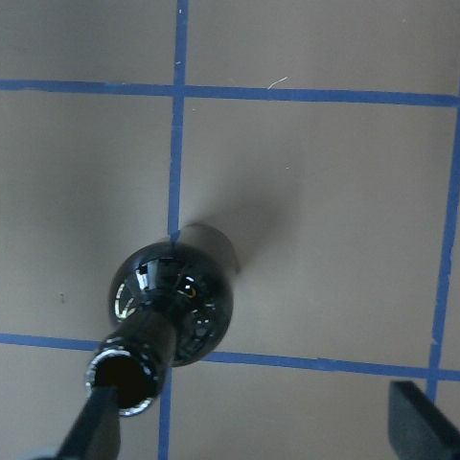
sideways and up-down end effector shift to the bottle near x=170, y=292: Left 0.04 metres / up 0.02 metres
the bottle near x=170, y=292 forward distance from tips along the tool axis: 0.08 metres
